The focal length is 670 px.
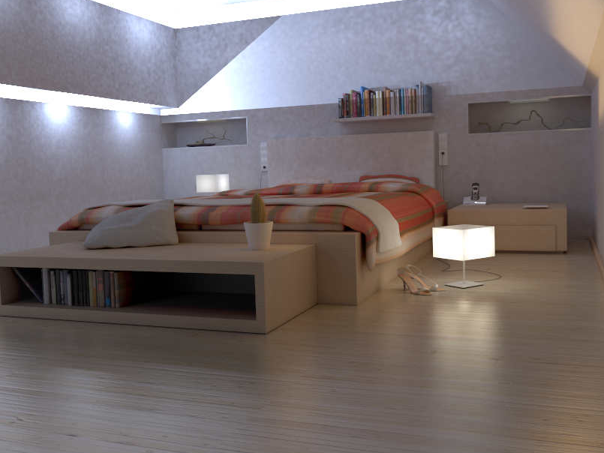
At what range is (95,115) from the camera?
612 cm

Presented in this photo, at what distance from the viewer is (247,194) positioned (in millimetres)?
5596

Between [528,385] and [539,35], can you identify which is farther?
[539,35]

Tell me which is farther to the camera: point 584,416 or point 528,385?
point 528,385

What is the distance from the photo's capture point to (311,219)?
3464mm

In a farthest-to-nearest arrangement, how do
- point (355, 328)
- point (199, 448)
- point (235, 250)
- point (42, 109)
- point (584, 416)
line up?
1. point (42, 109)
2. point (235, 250)
3. point (355, 328)
4. point (584, 416)
5. point (199, 448)

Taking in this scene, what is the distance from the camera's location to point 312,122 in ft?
21.4

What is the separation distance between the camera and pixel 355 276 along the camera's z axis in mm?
3314

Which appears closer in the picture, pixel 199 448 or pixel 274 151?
pixel 199 448

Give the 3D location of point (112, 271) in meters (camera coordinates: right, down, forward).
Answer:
(-0.90, 0.22, 3.16)

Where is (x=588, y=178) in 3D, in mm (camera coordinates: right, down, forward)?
(2433, -405, 5671)

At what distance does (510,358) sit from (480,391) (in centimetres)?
38

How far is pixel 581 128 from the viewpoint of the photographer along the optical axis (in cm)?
565

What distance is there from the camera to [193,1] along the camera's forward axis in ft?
21.5

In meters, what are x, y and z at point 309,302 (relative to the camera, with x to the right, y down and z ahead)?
(0.04, 0.37, 3.29)

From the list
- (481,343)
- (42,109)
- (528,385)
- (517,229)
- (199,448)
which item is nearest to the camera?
(199,448)

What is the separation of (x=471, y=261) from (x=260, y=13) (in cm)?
344

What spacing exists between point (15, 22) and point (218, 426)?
4180 mm

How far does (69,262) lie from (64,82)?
9.07ft

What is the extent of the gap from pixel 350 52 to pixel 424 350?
4367 mm

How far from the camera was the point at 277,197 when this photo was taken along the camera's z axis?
14.9 ft

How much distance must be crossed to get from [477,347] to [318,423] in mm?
927

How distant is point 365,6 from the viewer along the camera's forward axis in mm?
6220
